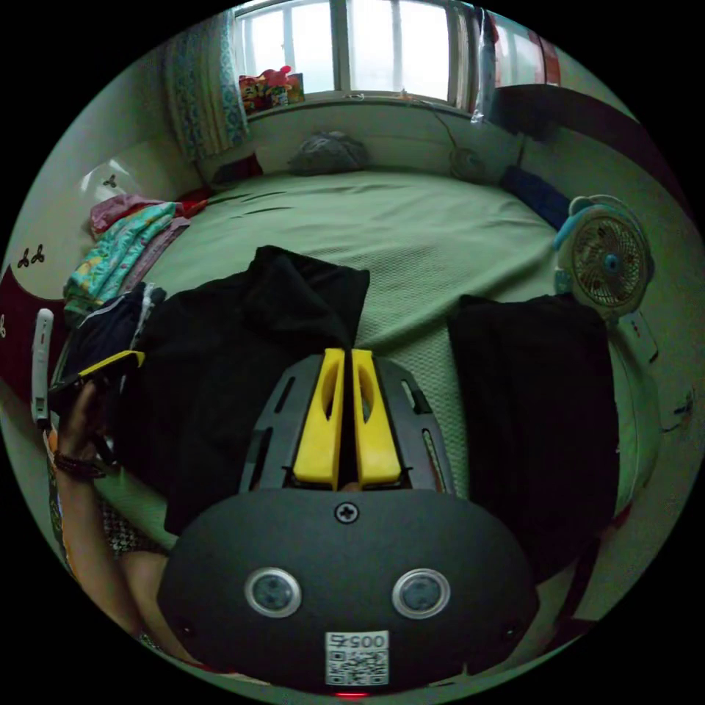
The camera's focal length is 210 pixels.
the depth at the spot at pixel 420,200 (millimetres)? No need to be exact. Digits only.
581

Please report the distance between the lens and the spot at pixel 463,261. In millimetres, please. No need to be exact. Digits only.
365

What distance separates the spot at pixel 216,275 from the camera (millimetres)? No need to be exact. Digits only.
378

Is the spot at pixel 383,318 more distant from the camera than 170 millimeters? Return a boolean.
True

